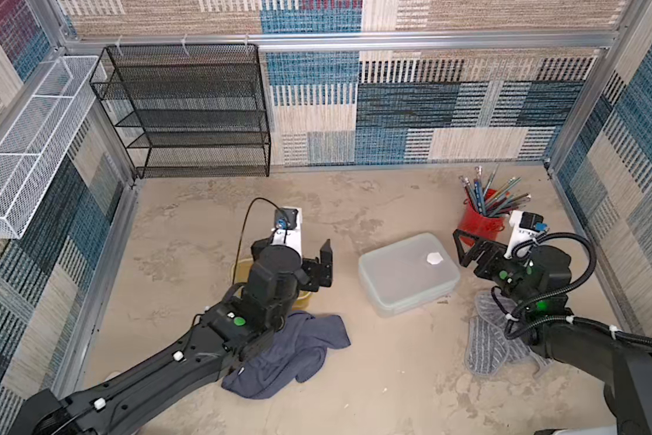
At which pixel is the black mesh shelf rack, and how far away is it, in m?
(172, 110), 1.113 m
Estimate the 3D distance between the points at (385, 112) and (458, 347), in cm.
59.2
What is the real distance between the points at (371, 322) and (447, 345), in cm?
16.2
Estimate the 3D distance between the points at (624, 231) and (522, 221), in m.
0.36
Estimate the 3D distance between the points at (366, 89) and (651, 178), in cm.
63.6
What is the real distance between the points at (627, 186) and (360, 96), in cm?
63.3
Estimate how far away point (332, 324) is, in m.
0.88
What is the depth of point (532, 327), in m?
0.70
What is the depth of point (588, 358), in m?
0.57
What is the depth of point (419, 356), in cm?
89.1
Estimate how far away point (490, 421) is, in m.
0.82
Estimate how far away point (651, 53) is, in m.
0.89
